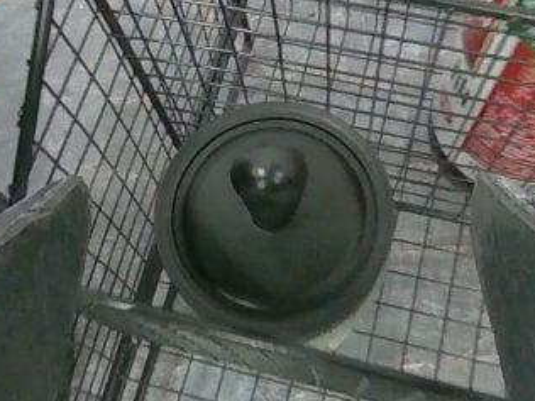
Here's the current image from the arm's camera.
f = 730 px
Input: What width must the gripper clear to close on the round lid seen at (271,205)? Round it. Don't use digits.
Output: Six centimetres
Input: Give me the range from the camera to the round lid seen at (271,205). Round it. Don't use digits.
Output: Sixteen centimetres
